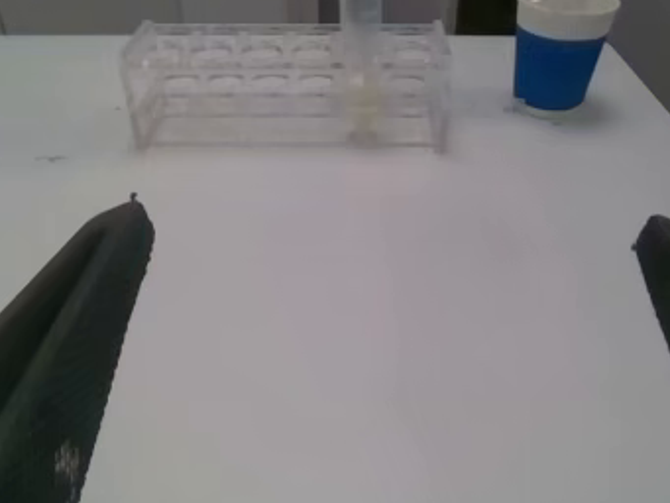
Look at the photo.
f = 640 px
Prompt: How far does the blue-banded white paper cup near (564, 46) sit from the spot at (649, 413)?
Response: 11.9 inches

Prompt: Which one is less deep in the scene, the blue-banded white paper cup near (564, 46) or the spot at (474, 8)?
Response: the blue-banded white paper cup near (564, 46)

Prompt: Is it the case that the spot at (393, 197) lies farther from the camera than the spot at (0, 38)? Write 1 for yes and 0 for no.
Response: 0

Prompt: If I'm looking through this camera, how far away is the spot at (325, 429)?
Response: 11.6 inches

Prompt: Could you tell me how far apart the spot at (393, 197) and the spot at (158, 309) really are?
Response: 6.9 inches

